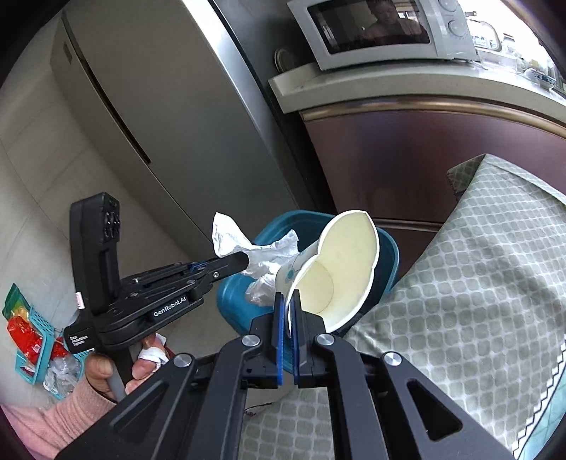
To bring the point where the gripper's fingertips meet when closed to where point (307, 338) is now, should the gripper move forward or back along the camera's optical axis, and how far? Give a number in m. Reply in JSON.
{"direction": "back", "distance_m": 0.041}

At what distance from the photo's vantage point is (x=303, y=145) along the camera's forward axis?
1.760 feet

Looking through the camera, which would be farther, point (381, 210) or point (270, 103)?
point (381, 210)

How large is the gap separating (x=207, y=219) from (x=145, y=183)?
1.204ft

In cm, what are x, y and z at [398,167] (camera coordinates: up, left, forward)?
(17.9, -26.0, 42.5)

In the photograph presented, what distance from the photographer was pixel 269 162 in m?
0.473

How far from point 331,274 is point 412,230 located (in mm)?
519

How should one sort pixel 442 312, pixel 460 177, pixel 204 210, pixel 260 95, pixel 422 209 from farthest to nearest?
pixel 204 210
pixel 422 209
pixel 260 95
pixel 460 177
pixel 442 312

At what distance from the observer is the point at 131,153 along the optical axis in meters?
0.657

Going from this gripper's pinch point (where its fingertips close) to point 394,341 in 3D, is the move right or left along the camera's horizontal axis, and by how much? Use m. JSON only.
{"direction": "right", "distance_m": 0.072}

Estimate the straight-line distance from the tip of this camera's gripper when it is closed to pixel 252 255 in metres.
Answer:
0.088

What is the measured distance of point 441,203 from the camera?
43.3 centimetres

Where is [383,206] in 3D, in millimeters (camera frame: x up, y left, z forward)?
(107, -271, 541)

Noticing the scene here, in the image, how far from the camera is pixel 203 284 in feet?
0.549

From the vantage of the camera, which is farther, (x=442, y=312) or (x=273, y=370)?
(x=442, y=312)

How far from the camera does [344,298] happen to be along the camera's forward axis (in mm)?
155

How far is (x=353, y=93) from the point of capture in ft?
1.101

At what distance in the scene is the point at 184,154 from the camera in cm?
55.8

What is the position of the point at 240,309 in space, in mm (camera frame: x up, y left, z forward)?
(-93, 65, 304)

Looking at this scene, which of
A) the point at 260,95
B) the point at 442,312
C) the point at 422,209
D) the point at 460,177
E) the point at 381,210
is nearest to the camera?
the point at 442,312

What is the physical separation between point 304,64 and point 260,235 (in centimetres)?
54.3

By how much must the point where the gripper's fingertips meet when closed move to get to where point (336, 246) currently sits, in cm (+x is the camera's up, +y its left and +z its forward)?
(3.6, -3.6, 2.3)

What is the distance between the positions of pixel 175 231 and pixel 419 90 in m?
1.220

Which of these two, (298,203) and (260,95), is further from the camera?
(298,203)

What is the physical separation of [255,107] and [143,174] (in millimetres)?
653

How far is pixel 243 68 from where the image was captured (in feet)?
1.120

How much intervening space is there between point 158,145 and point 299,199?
486mm
